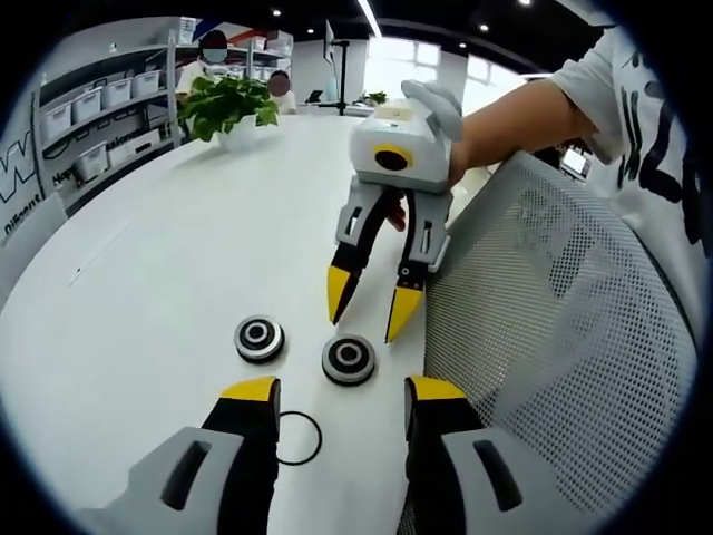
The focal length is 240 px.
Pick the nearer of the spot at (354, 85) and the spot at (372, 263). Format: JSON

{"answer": "spot at (372, 263)"}

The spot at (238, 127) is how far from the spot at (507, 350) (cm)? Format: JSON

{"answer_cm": 87.1}

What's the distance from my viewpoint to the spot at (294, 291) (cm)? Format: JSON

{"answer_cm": 24.3}

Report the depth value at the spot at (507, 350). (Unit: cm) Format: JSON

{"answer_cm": 15.4}

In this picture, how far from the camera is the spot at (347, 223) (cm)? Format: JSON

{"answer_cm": 20.3}

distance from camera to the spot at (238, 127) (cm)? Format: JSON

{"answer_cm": 61.1}

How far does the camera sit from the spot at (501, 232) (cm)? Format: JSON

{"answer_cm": 21.6}

